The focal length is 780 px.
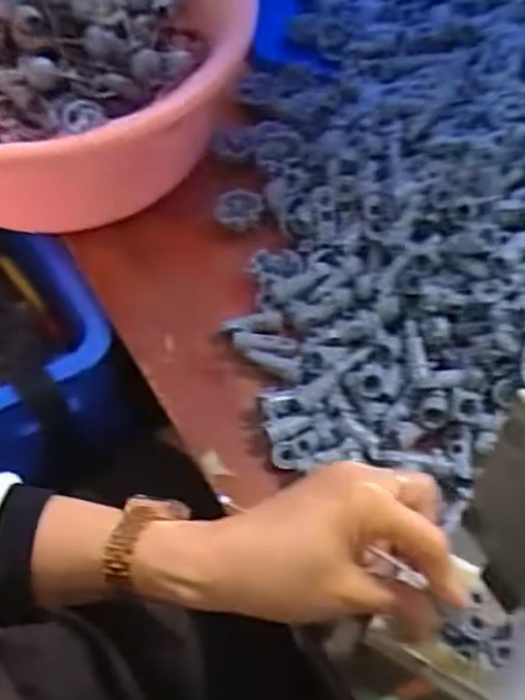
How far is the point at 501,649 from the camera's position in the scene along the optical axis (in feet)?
1.205

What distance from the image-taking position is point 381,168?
602 mm

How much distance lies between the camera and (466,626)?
14.56 inches

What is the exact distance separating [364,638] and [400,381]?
0.190 meters

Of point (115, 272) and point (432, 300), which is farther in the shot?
point (115, 272)

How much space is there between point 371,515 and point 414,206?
0.288m

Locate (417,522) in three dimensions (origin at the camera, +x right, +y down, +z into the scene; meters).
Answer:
(0.070, 0.079, 0.348)

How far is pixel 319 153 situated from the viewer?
0.649 metres

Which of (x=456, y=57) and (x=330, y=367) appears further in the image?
(x=456, y=57)

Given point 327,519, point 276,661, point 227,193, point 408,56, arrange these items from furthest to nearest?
point 408,56 → point 227,193 → point 276,661 → point 327,519

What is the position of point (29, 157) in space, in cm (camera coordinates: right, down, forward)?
(-15.3, -12.5, 52.7)

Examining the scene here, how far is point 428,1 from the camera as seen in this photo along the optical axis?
0.779 metres

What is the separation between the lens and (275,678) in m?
0.482

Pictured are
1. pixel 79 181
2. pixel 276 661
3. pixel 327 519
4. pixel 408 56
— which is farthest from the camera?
pixel 408 56

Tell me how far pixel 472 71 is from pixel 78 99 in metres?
0.327

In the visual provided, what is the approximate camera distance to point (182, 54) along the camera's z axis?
0.705m

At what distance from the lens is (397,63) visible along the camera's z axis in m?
0.705

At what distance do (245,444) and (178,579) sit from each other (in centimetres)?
18.2

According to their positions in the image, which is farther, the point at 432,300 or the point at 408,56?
the point at 408,56

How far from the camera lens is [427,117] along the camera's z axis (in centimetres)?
60.9

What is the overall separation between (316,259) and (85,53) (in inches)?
11.45

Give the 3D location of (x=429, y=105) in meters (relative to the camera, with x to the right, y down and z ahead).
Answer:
(0.127, -0.183, 0.616)

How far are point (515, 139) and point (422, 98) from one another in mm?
95
